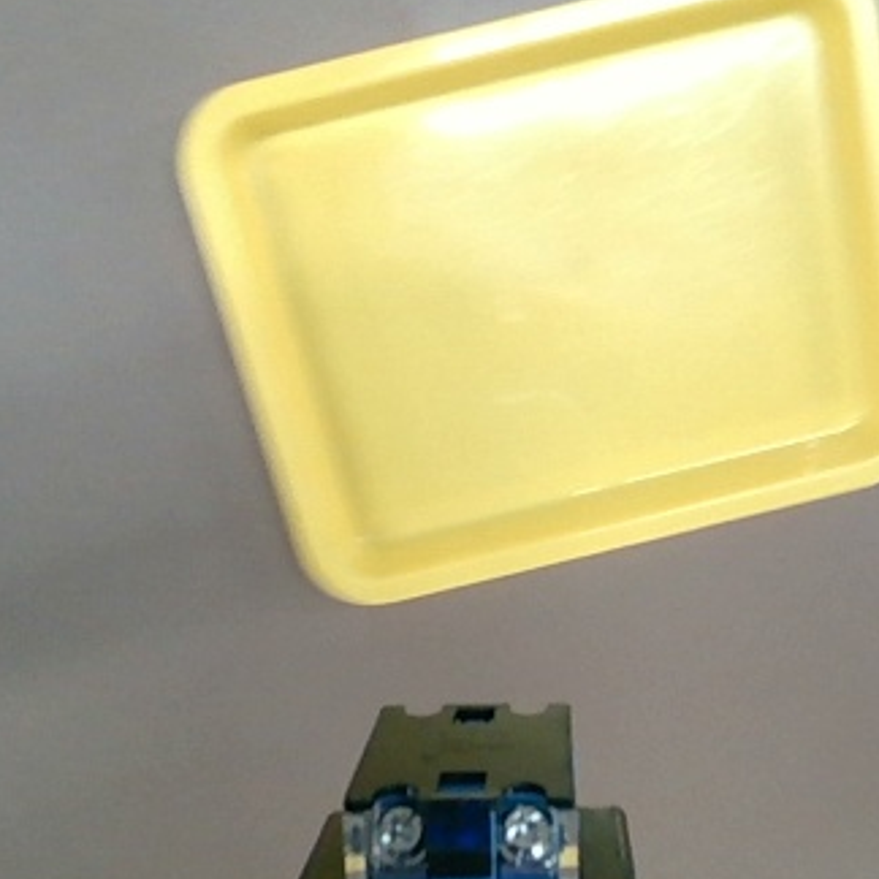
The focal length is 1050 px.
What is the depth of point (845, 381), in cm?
56.3
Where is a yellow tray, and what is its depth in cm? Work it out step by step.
Pixel: (565, 272)
Edges: (514, 20), (637, 540)
Size in the image = √((637 − 514)² + (540 − 20)²) = 534 px
Real size ≈ 26.0 cm
Distance = focal length × real size ÷ size in the image = 1050 × 26.0 ÷ 534 = 51.1 cm
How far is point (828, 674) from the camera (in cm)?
61.5
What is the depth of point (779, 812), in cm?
64.1
